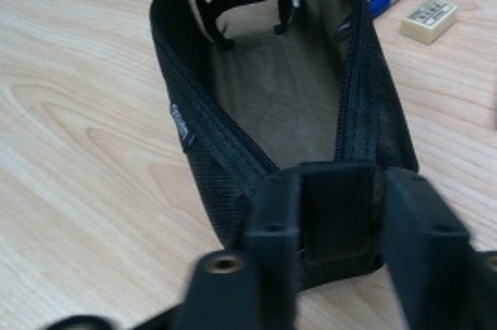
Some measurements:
width of the eraser at [428, 22] in scene: 3 centimeters
